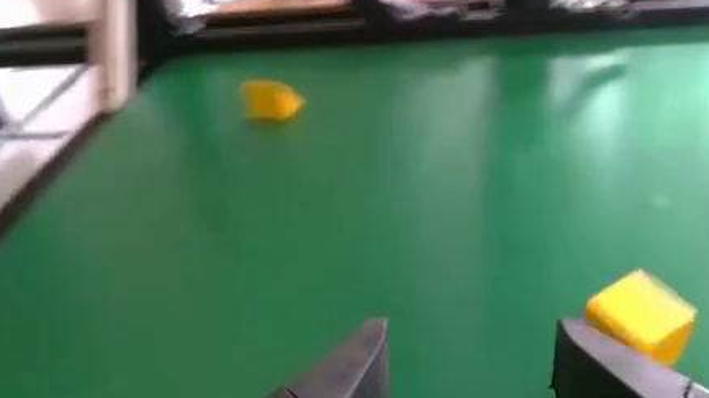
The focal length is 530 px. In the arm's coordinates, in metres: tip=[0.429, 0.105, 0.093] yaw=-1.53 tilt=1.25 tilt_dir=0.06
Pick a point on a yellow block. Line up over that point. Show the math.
Yellow block: at (644, 313)
Going straight down, the gripper lands: below the image
Offset right in the image ~ 0.065 m
Offset up in the image ~ 0.065 m
Image right, in the arm's axes = (cos(yaw), sin(yaw)) = (cos(-1.53), sin(-1.53)) = (0.041, -0.999)
Image up, in the arm's axes = (-sin(yaw), cos(yaw)) = (0.999, 0.041)
Move = offset right * image right + offset up * image up = 0.065 * (0.041, -0.999) + 0.065 * (0.999, 0.041) = (0.068, -0.062) m
New position = tip + move = (0.429, 0.105) + (0.068, -0.062) = (0.497, 0.043) m
Length of the move = sqrt(0.068**2 + (-0.062)**2) = 0.092 m
Lined up before the move (within 0.02 m)? 0.092 >= 0.02, so no
